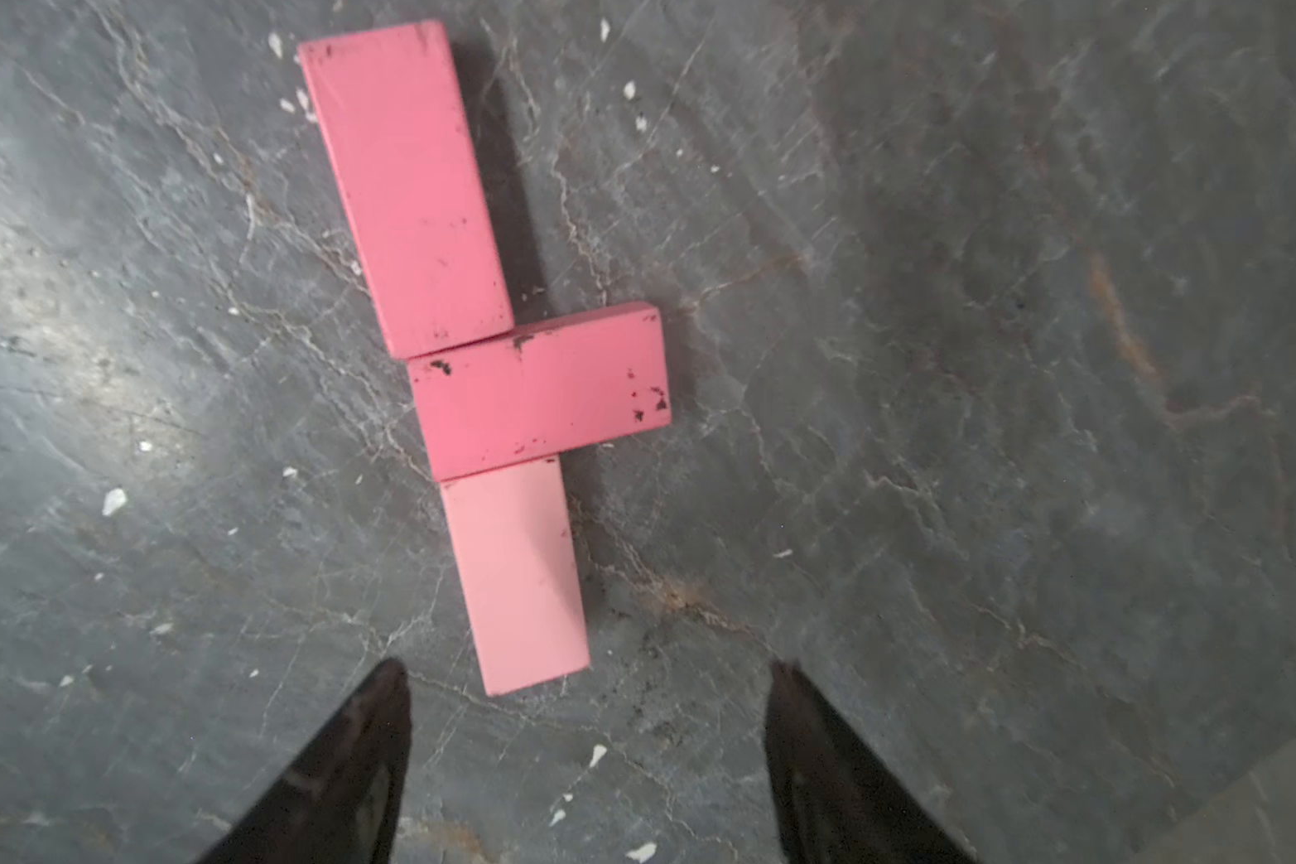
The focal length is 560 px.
<question>Jaw opening for the lengthwise pink block at pixel column 380, row 77? A rough figure will do.</question>
<answer>27 millimetres</answer>
<question>What's the distance to the lengthwise pink block at pixel column 380, row 77 from the camera position? A rough figure will do.</question>
<answer>108 millimetres</answer>
